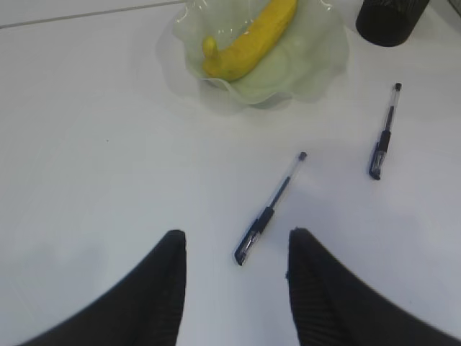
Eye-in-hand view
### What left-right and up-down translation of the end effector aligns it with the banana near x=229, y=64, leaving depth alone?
7 millimetres to the left, 28 millimetres up

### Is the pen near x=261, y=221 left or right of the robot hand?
right

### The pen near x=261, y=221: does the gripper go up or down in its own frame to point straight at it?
down

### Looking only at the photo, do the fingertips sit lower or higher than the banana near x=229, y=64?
lower

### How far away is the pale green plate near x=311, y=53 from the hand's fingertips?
415 millimetres

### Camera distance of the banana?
423 millimetres

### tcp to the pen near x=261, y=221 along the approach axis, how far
224 millimetres

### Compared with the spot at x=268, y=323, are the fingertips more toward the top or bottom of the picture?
top

